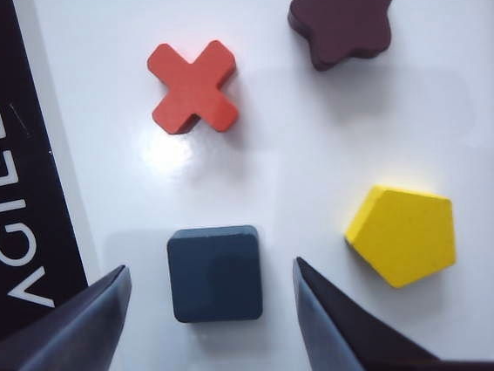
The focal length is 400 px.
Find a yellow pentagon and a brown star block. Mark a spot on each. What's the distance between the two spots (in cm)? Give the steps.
Yellow pentagon: pixel (402, 235), depth ≈ 13.4 cm
Brown star block: pixel (340, 27), depth ≈ 12.6 cm
Offset in the image plane ≈ 7.0 cm
Depth offset = 13.4 - 12.6 = 0.8 cm
Total distance = √(offset in the image plane² + depth offset²) = √(7.0² + 0.8²) = 7.0 cm
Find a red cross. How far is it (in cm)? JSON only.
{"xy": [192, 86], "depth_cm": 13.2}
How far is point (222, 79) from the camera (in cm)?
13.5
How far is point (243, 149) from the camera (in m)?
0.146
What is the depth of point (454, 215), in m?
0.140
